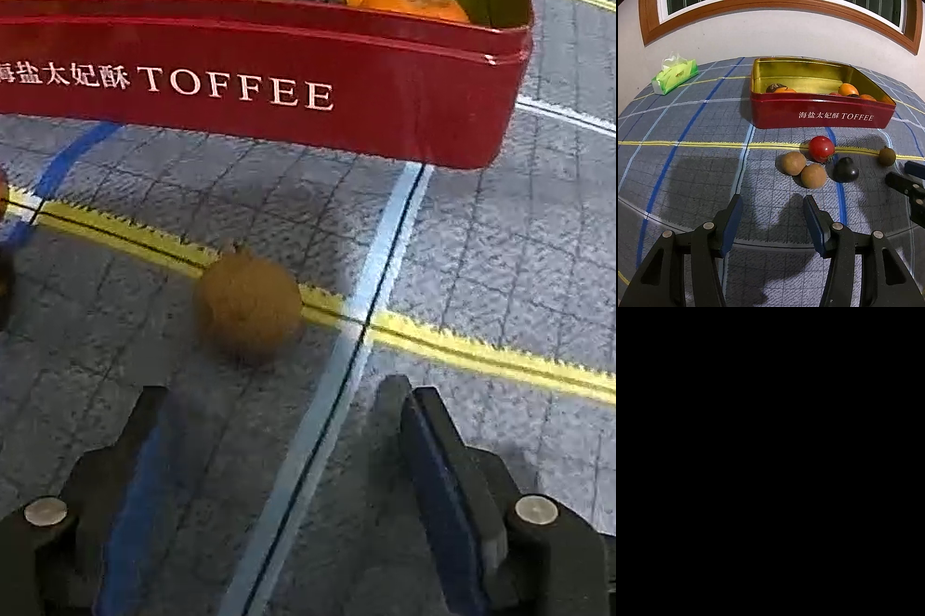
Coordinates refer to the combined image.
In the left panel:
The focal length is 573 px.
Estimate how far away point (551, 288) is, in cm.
14.6
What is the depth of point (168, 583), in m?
0.106
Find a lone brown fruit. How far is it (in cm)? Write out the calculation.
Location: (247, 306)
Endpoints: (197, 280), (294, 334)
Size in pixels = sqrt((294 - 197)^2 + (334 - 280)^2) = 111 px
Real size: about 2.5 cm
Depth = focal length * real size / size in pixels = 573 * 2.5 / 111 = 12.9 cm
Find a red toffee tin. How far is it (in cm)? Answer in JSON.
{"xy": [198, 84], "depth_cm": 16.7}
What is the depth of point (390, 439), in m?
0.124
